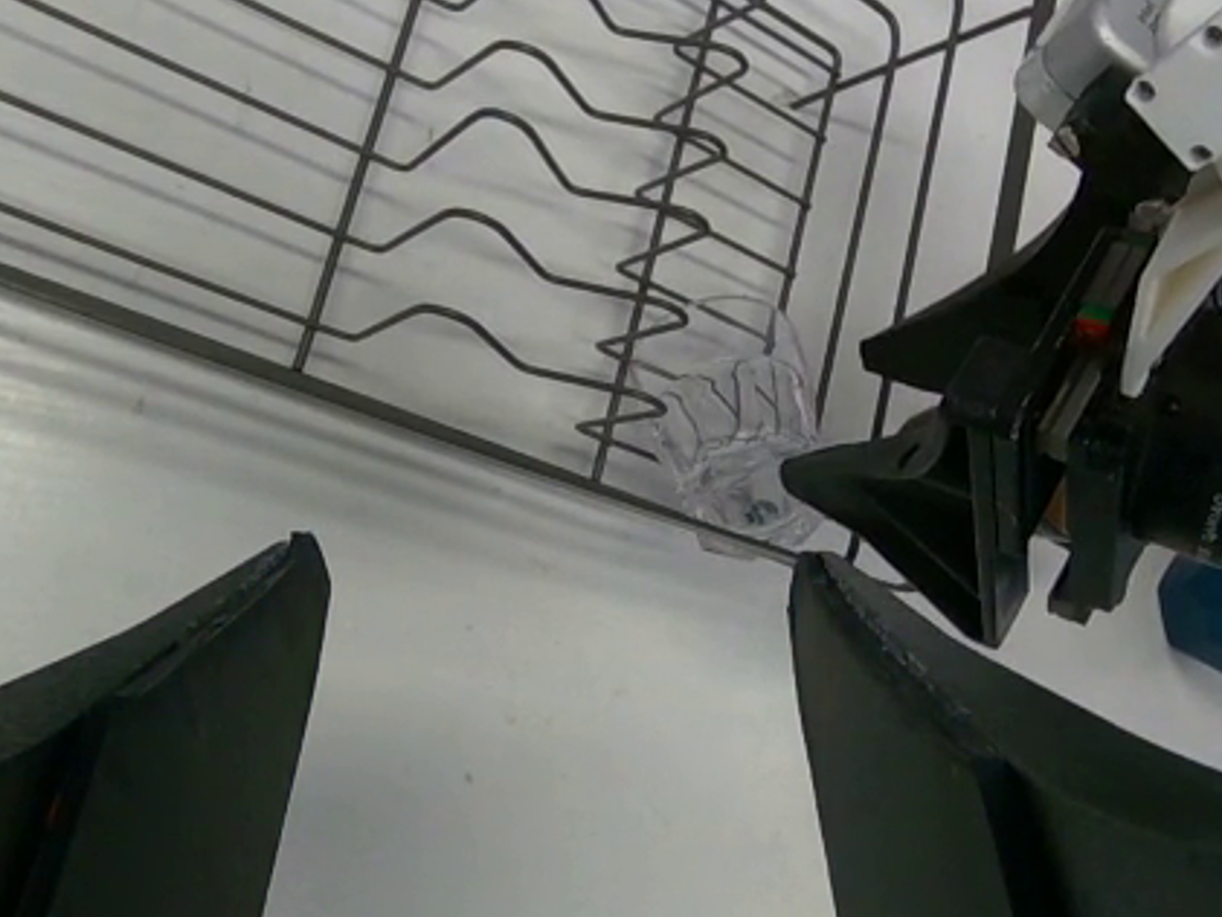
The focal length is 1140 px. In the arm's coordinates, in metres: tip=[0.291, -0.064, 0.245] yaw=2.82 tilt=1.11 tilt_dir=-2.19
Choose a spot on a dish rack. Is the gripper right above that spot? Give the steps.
Dish rack: at (329, 65)
Going straight down, the gripper lands at: (204, 589)
Gap right in the image ≈ 0.028 m
Gap up in the image ≈ 0.177 m
Image right, in the arm's axes = (cos(yaw), sin(yaw)) = (cos(2.82), sin(2.82)) = (-0.949, 0.316)
Image up, in the arm's axes = (-sin(yaw), cos(yaw)) = (-0.316, -0.949)
Move = gap right * image right + gap up * image up = 0.028 * (-0.949, 0.316) + 0.177 * (-0.316, -0.949) = (-0.083, -0.159) m
Target = tip + move = (0.291, -0.064) + (-0.083, -0.159) = (0.208, -0.223) m
Length of the move = sqrt((-0.083)^2 + (-0.159)^2) = 0.179 m
Lined up (within 0.02 m)? 0.179 >= 0.02, so no
